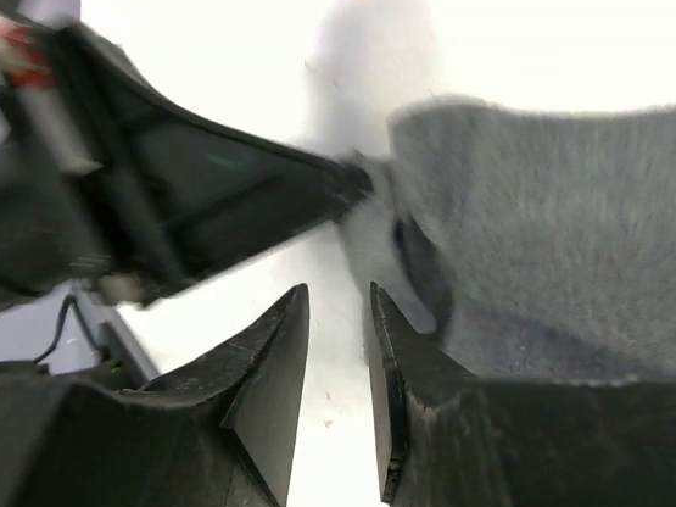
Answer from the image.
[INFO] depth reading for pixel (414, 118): 171 mm
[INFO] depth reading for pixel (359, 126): 209 mm
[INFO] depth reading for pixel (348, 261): 222 mm
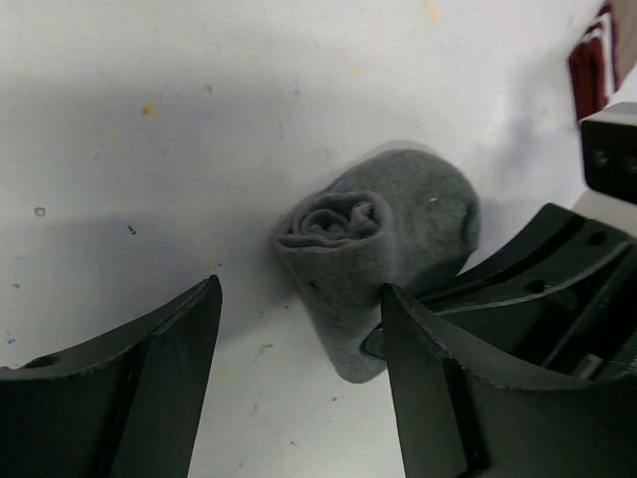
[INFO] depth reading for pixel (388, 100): 192 mm
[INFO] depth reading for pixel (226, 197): 153 mm
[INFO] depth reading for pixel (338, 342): 175 mm
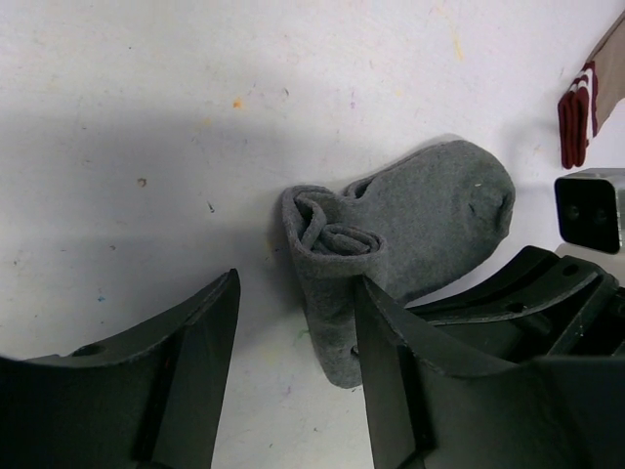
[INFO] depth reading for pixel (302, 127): 158 mm
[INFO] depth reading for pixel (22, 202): 105 mm
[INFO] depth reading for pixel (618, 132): 430 mm
